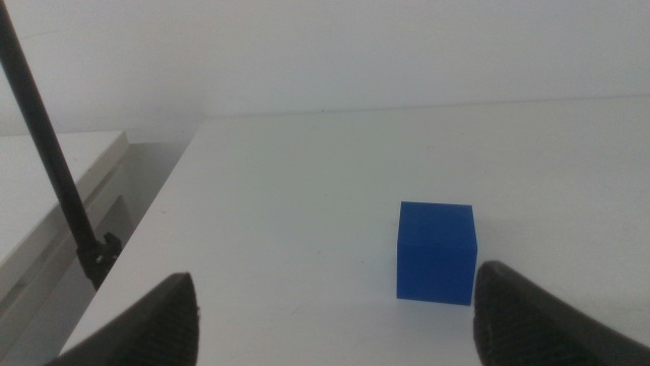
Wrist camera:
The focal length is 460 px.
- What is the longest measurement of the blue cube? No need to be exact. Don't use digits.
- three inches
- What's the blue cube's width? No need to be exact. Don't use digits.
- two inches
- Depth-wise, the blue cube or the thin black rod: which comes first?
- the blue cube
- Estimate the real-world distance between the blue cube located at (437, 252) and the thin black rod located at (46, 143). No need to be exact. Don't use digits.
- fourteen inches
